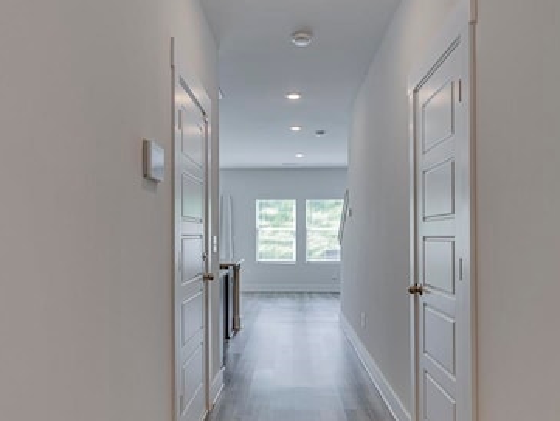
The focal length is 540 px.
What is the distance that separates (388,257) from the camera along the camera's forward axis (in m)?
3.71

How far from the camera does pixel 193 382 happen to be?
2.92 metres

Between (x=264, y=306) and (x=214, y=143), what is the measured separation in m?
5.20

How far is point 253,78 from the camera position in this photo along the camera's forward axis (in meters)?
4.86

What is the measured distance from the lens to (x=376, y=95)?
4244mm

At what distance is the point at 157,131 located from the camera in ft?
7.20

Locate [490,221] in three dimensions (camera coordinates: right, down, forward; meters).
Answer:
(0.69, 0.04, 1.79)

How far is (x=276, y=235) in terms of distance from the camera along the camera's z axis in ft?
37.6

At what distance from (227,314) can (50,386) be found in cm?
482

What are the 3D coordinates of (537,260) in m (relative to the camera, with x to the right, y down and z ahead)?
(0.68, 0.13, 1.44)

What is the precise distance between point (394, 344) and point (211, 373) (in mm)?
1222

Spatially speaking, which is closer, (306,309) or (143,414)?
(143,414)

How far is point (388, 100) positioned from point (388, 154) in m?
0.36

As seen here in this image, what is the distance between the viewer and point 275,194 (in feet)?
37.5

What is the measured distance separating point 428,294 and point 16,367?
1.97 m

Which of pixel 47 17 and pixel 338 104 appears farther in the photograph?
pixel 338 104

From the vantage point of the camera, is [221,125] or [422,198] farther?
[221,125]

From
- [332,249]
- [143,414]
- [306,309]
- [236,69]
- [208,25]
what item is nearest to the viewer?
[143,414]

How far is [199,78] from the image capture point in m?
3.22

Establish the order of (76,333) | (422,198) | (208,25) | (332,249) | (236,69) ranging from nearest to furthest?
(76,333) → (422,198) → (208,25) → (236,69) → (332,249)

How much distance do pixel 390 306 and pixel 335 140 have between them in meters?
4.74

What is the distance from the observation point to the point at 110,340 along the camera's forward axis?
1.59 m

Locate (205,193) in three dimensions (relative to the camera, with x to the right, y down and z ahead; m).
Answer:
(-0.47, -0.10, 3.44)
